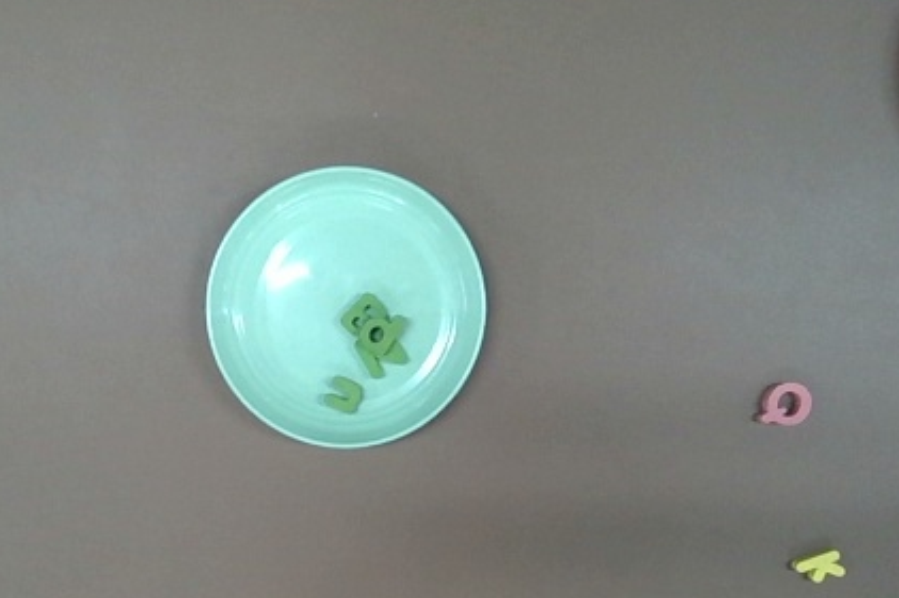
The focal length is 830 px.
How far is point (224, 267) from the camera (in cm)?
59.2
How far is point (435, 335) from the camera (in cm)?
61.1
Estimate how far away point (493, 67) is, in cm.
58.9
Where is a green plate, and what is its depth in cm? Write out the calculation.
Position in the image: (337, 235)
Opposite edges: (346, 169), (346, 447)
Apparent size = 447 − 169 = 278 px
Physical size ≈ 19.9 cm
Depth = focal length × physical size ÷ apparent size = 830 × 19.9 ÷ 278 = 59.4 cm
